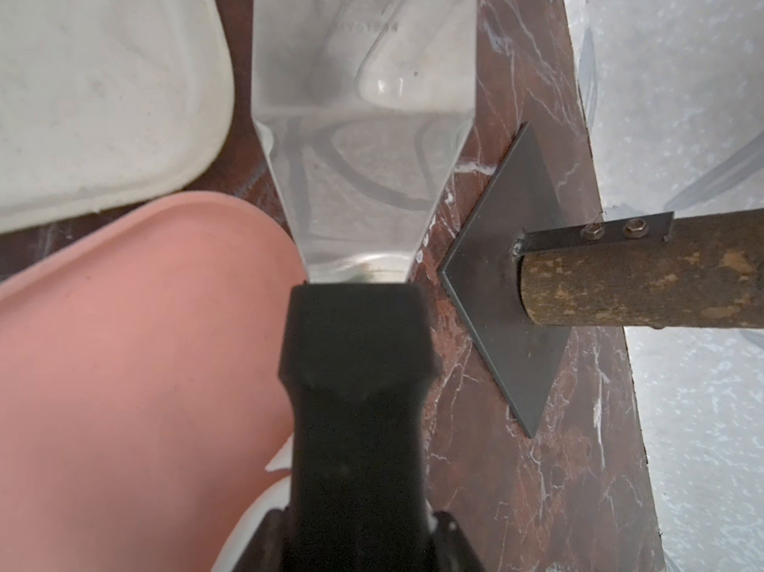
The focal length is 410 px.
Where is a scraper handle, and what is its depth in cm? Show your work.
Location: (359, 352)
Endpoints: (292, 469), (422, 468)
Apparent size = √((422 - 292)² + (469 - 468)²) = 130 px
Real size ≈ 2.4 cm
Distance from the camera = focal length · real size / apparent size = 410 · 2.4 / 130 = 7.6 cm
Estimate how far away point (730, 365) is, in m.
0.412
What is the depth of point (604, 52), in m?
0.355
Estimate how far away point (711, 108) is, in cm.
33.0
